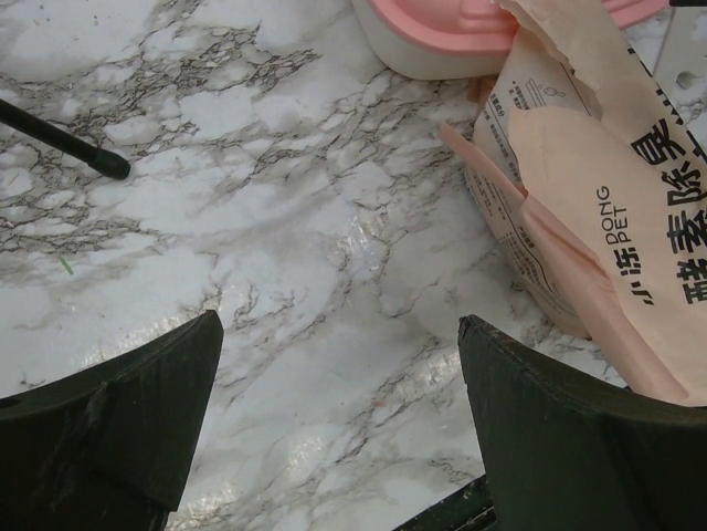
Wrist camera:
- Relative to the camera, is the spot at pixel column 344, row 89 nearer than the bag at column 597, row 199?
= nope
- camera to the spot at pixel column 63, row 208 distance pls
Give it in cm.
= 31.9
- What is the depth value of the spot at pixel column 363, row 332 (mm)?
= 347
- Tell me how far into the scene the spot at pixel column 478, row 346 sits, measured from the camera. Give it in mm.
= 127
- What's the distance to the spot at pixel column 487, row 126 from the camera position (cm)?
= 30.5
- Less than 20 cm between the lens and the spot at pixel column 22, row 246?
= nope
